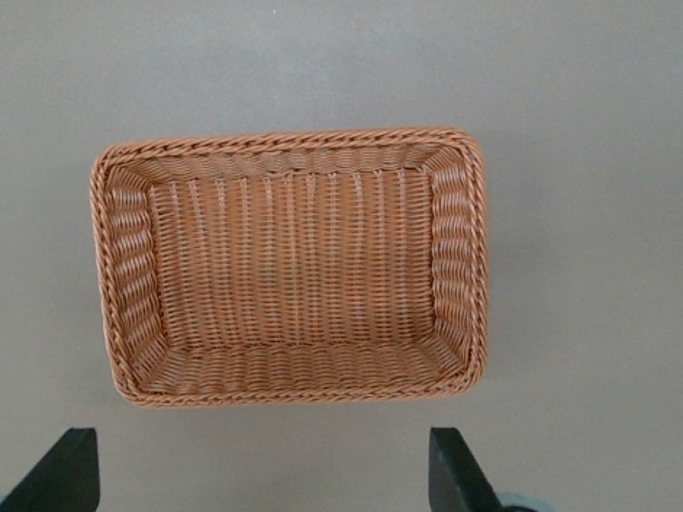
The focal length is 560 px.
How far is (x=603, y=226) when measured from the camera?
568 mm

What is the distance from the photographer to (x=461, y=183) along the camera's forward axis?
1.656 feet

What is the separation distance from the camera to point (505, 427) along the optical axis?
0.600 m

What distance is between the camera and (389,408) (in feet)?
1.920

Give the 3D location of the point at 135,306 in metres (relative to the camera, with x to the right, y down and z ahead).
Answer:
(-0.193, 0.047, 0.516)

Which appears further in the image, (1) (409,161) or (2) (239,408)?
(2) (239,408)

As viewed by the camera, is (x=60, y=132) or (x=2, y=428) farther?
(x=2, y=428)

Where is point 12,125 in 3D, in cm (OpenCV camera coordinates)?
(-31.7, -12.5, 51.1)

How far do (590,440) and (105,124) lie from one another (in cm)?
58.6

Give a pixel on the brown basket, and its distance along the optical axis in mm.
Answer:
[282, 144], 482 mm

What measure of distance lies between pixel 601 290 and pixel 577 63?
8.80 inches

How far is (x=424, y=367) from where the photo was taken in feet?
1.762

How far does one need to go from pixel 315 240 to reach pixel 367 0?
0.753ft

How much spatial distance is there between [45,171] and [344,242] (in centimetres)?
29.9

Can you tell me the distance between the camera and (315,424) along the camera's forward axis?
0.583 m

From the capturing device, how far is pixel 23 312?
0.545m

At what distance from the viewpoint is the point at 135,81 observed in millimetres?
511
